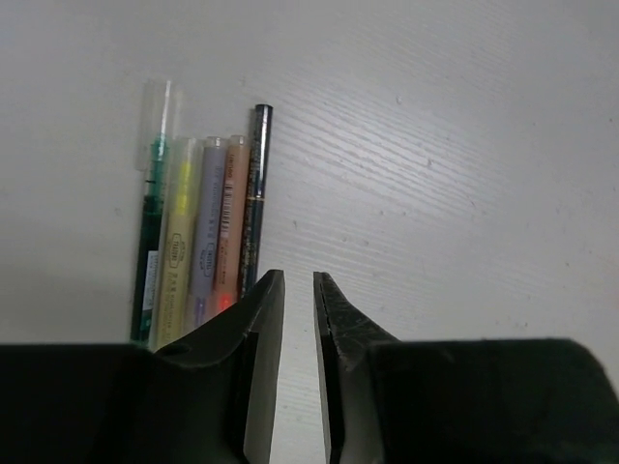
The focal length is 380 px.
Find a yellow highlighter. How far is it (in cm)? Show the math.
Pixel: (181, 202)
Edge pixels: (164, 242), (191, 244)
Size in the image = √((191 - 164)² + (244 - 242)²) = 27 px
True size ≈ 1.3 cm
Depth = focal length × true size / size in the image = 380 × 1.3 / 27 = 18.3 cm
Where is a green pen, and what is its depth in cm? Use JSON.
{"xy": [158, 111], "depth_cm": 18.7}
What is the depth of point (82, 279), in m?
0.187
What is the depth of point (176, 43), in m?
0.189
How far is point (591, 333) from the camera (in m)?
0.269
